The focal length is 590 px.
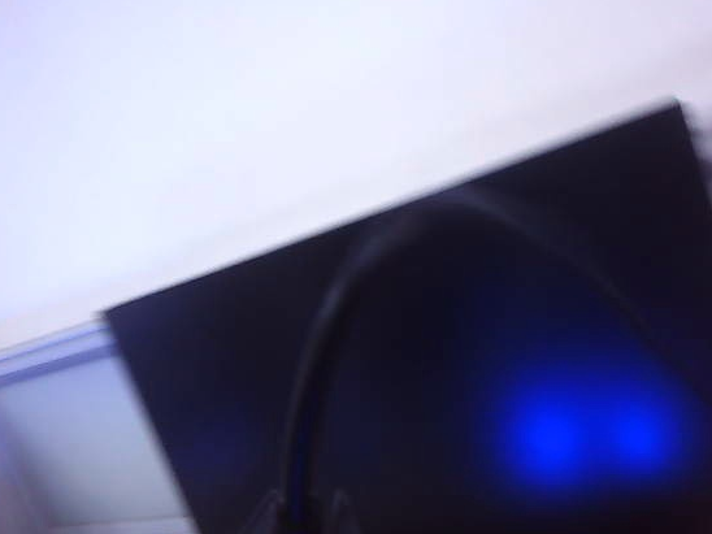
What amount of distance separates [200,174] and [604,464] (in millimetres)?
507

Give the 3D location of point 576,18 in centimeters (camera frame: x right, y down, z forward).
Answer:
(17.7, -20.0, 47.8)

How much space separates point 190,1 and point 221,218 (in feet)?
0.752

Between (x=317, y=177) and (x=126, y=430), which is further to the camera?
(x=126, y=430)

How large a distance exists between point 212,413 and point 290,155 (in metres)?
0.274

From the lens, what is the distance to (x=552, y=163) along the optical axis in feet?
1.224

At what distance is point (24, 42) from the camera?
741mm

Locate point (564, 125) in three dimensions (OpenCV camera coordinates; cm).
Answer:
(17.8, -12.1, 50.5)

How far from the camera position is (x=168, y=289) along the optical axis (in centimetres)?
55.5

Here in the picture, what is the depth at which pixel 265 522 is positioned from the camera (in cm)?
8.8

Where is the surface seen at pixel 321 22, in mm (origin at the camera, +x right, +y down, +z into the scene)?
(-33, -235, 574)

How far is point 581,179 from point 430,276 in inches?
4.80

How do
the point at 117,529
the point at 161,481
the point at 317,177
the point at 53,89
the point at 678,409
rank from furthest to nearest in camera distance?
the point at 117,529
the point at 161,481
the point at 53,89
the point at 317,177
the point at 678,409

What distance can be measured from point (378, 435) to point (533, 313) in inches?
6.79

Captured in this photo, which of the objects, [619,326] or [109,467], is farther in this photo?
[109,467]

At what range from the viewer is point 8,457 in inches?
35.62

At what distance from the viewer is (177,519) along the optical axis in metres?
0.803

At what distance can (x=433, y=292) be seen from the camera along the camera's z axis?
0.431 m

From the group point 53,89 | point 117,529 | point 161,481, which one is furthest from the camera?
point 117,529

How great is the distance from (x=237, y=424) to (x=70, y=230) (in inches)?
15.97

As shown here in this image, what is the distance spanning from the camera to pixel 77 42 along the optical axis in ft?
2.316

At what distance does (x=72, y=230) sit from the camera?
0.794 meters

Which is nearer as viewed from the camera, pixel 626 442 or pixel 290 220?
pixel 626 442
